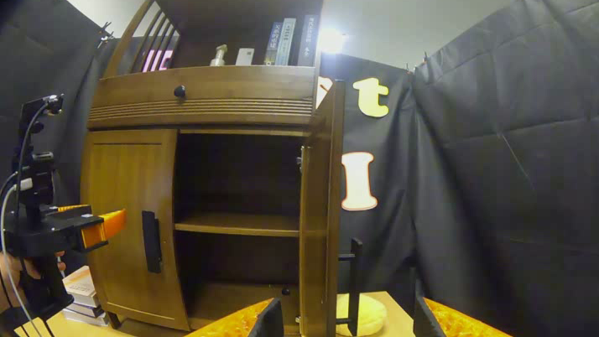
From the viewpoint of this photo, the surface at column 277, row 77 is 20.6 inches away.
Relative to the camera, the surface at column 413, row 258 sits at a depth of 42.8 inches.
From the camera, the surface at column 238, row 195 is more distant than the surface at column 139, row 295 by 14.6 inches.
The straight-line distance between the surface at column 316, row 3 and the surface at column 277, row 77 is 15.7 inches.
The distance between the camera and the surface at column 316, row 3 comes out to 26.7 inches.
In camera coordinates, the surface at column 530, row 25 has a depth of 19.1 inches.
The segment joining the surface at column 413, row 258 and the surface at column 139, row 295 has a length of 43.2 inches.
